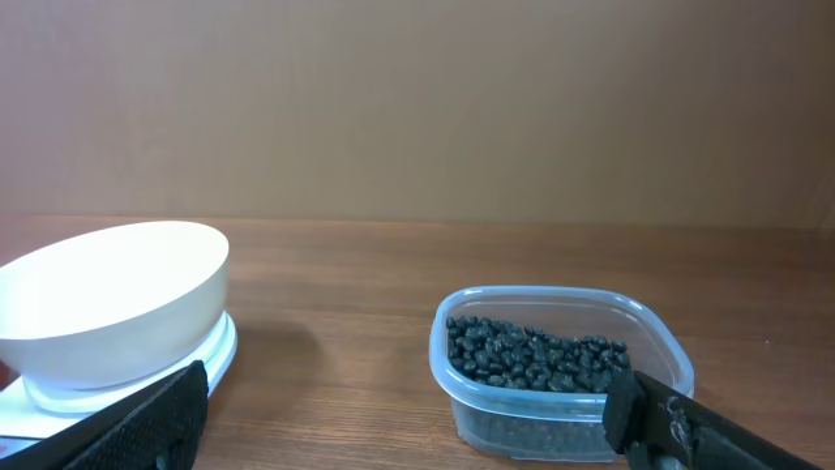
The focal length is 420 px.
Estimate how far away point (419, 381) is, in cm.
34.8
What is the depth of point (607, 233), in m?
0.591
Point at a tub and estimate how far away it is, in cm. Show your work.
Position in the image: (561, 418)
Edges: (432, 373), (694, 373)
Apparent size = 694 − 432 = 262 px
True size ≈ 15.8 cm
Distance from the camera = focal length × true size / apparent size = 420 × 15.8 / 262 = 25.3 cm
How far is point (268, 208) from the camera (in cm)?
66.2
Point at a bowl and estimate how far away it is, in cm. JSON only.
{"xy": [111, 300], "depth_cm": 37.5}
